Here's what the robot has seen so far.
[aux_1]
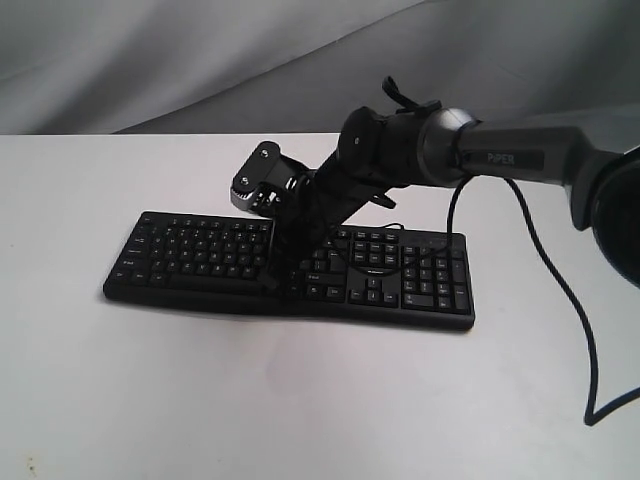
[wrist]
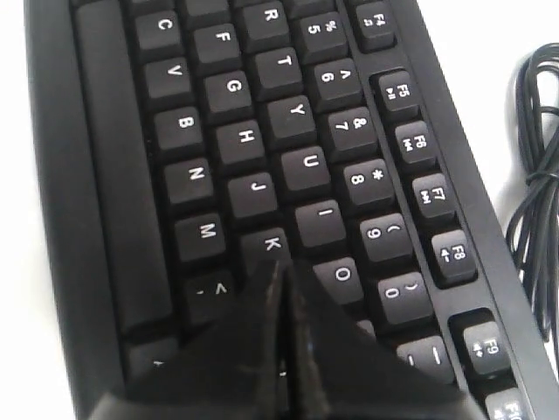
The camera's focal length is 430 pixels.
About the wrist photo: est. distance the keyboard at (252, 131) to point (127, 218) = 5.0 cm
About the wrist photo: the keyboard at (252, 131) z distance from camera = 14.6 cm
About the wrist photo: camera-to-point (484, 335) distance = 13.2 cm
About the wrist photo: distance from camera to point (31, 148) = 15.9 cm
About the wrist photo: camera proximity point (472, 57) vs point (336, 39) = point (336, 39)
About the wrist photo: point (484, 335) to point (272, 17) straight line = 12.7 cm
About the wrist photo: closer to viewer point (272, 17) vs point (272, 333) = point (272, 333)
